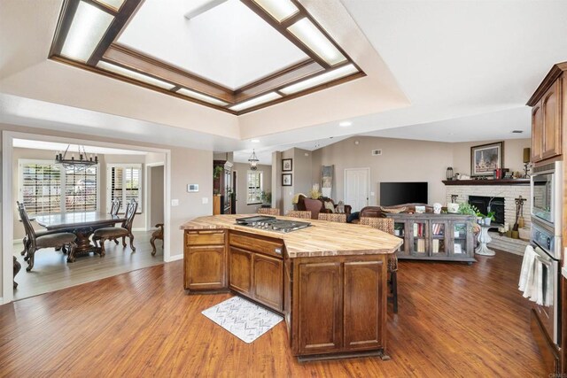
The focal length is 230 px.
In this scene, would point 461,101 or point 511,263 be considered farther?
point 511,263

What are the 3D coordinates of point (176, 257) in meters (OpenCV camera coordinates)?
(-2.08, 1.33, 4.54)

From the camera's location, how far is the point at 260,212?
409 centimetres

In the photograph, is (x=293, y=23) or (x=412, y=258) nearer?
(x=293, y=23)

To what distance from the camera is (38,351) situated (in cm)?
202

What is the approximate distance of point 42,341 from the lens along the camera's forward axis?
215 centimetres

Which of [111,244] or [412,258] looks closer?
[412,258]

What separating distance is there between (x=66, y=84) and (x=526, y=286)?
4453mm

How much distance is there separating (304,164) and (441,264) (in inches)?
247

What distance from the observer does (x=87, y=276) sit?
3.67 meters

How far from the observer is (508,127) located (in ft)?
14.9

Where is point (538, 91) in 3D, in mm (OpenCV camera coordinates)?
(2218, -849, 2027)

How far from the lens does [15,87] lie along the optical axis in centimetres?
200

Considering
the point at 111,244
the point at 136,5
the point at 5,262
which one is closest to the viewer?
the point at 136,5

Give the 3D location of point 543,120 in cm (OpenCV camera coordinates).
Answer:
(221, -58, 198)

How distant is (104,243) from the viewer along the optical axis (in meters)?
5.78

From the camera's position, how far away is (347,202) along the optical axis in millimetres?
9227

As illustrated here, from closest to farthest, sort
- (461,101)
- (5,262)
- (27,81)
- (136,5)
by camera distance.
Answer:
1. (136,5)
2. (27,81)
3. (461,101)
4. (5,262)

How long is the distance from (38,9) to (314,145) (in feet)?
26.8

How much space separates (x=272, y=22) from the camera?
1848mm

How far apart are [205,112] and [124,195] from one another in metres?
5.64

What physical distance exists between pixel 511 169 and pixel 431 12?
673 centimetres

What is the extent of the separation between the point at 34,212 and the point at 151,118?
5.97 m
